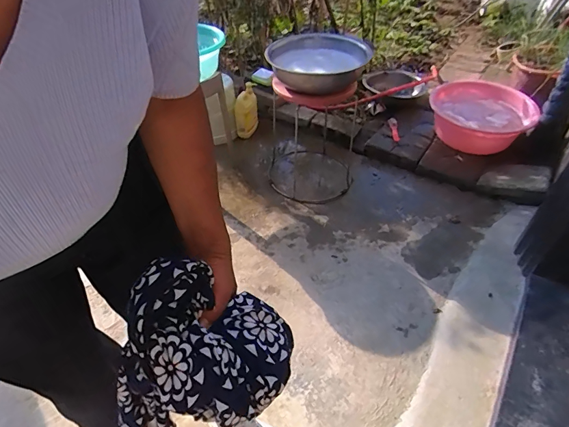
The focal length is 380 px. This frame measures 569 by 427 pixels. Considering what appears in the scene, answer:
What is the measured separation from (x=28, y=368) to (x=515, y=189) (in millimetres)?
1635

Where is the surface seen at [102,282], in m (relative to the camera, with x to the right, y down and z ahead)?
(-0.327, 0.124, 0.676)

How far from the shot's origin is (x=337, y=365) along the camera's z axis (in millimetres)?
1066

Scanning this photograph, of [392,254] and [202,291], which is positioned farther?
[392,254]

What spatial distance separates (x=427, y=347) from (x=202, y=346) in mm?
922

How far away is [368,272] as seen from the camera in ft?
4.12

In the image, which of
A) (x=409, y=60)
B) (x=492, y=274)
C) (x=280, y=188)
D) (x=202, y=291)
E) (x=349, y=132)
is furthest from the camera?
(x=409, y=60)

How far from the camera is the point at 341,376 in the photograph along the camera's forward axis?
1042 mm

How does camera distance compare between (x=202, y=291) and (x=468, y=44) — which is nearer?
(x=202, y=291)

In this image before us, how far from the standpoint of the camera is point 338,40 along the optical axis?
1410 millimetres

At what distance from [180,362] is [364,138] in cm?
162.0

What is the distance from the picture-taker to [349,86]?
1.28 meters

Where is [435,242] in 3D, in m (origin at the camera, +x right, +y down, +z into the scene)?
(0.549, 0.105, 1.403)

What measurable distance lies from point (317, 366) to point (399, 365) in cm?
22.4

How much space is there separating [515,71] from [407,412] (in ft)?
5.97

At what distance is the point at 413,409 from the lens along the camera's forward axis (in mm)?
989

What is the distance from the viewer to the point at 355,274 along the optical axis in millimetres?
1261

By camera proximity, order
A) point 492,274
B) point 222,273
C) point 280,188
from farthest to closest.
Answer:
point 280,188 → point 492,274 → point 222,273

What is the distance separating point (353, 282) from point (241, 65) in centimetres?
149.5

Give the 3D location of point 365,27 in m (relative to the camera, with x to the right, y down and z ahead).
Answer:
(0.459, -1.059, 2.186)

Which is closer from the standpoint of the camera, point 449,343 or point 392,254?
point 449,343

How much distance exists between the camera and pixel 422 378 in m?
1.04

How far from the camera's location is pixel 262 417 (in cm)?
96.4
